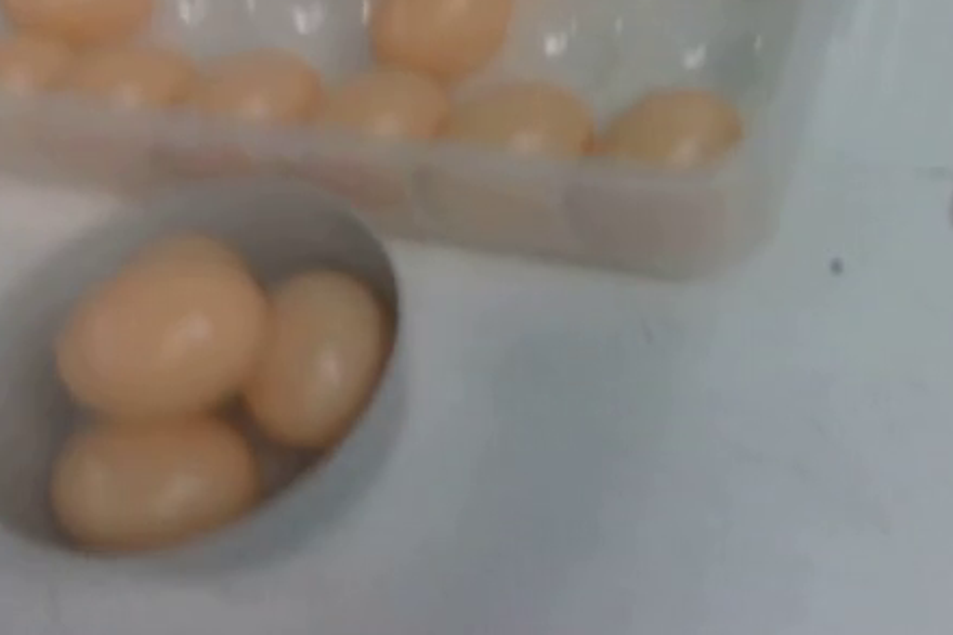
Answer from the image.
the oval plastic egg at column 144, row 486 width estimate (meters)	0.031
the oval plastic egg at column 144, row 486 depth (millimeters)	329
